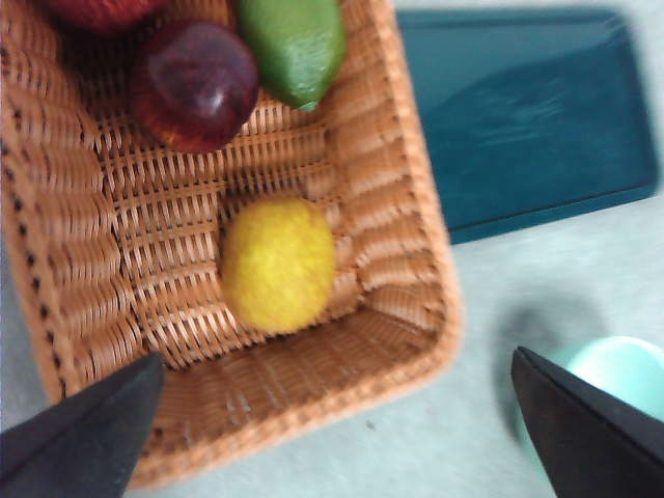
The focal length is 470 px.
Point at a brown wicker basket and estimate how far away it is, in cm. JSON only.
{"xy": [410, 196], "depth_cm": 25.4}
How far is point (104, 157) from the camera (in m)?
0.249
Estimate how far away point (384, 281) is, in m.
0.281
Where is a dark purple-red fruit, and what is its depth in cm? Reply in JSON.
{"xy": [194, 83], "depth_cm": 21.1}
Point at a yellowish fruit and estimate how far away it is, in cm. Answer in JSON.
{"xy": [277, 264], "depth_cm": 23.0}
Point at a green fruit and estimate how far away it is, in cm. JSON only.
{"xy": [295, 42], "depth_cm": 23.6}
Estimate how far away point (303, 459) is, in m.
0.285
